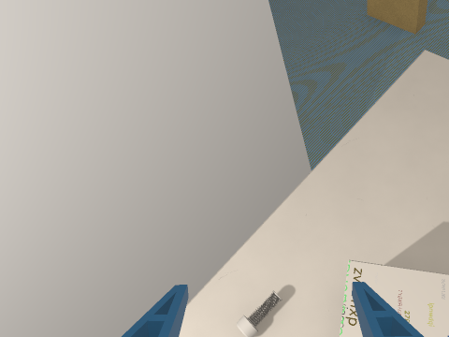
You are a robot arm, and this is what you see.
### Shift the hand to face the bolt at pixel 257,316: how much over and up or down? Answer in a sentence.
The offset is 11 mm left and 143 mm down.

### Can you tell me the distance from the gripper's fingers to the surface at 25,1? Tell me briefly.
Close to 433 mm.

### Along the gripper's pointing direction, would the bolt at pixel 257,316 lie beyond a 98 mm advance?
Yes

